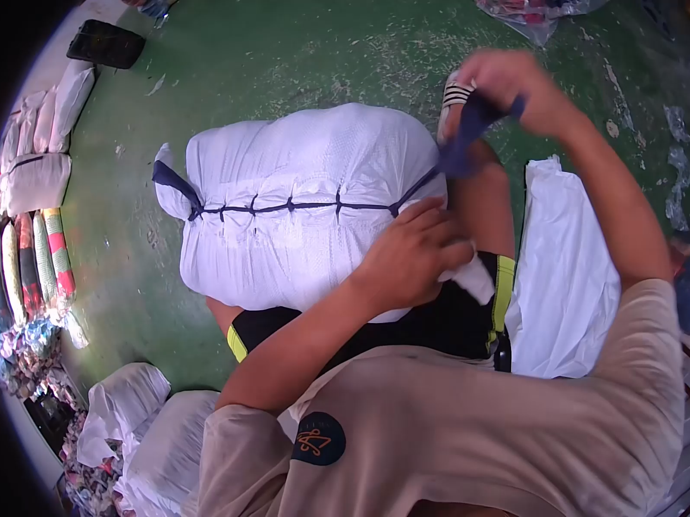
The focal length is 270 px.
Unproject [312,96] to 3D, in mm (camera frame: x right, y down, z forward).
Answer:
(-142, -586, 833)

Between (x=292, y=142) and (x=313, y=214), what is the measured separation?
0.105 m

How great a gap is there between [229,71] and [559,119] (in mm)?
1231

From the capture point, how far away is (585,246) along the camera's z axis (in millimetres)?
634

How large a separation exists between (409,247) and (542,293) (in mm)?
823

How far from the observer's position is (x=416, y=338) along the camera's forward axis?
98.1 centimetres

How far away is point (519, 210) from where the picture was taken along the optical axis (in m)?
0.768

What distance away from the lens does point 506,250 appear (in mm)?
356

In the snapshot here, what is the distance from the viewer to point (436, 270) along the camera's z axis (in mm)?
248

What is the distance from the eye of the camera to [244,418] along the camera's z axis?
0.223 metres

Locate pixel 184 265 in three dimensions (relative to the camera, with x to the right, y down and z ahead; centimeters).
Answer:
(-28.8, 1.1, 41.1)

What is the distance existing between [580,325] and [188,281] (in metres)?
1.207

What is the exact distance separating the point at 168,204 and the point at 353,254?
1.071 feet

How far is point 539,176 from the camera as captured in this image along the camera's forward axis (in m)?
0.679

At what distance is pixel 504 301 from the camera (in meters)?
0.364

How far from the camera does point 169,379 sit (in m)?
1.497

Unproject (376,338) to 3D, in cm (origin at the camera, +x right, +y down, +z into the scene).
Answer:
(11.9, 31.1, 99.8)

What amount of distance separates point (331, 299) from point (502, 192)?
12.76 inches
